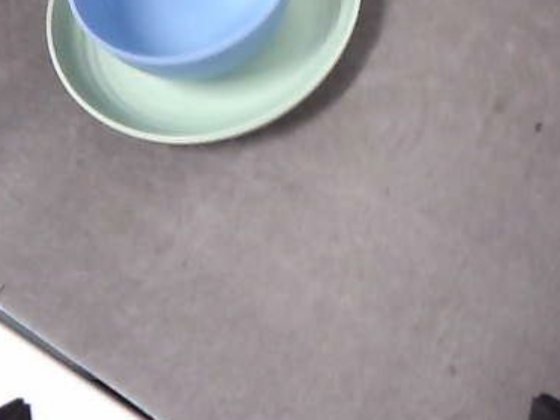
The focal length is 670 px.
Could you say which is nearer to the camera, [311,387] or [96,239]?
[311,387]

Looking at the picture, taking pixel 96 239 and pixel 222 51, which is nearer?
pixel 222 51

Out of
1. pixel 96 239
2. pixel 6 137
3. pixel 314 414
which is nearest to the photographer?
pixel 314 414

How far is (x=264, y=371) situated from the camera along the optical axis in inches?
14.28

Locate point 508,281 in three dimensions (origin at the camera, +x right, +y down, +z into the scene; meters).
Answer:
(0.121, 0.038, 0.358)

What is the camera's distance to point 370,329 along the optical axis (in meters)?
0.36

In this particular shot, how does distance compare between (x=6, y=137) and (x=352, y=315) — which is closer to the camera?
(x=352, y=315)

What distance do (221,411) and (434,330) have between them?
122mm

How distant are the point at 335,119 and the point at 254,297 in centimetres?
11.8

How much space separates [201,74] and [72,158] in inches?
4.10

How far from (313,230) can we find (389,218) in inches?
1.72

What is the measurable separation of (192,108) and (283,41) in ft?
0.23

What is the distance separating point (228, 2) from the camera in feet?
1.43

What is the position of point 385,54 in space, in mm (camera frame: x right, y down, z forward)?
(64, -94, 417)

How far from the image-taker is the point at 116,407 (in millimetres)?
369

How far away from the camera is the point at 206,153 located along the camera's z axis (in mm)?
415

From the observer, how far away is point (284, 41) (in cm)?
42.6

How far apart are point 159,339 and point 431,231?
0.16m

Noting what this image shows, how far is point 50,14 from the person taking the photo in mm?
444

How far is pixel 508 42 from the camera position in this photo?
406mm

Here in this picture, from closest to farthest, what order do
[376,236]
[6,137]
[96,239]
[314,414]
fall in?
[314,414] < [376,236] < [96,239] < [6,137]

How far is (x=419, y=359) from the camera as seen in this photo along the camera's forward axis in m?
0.35

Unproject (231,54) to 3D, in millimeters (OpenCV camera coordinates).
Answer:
(-26, -85, 377)
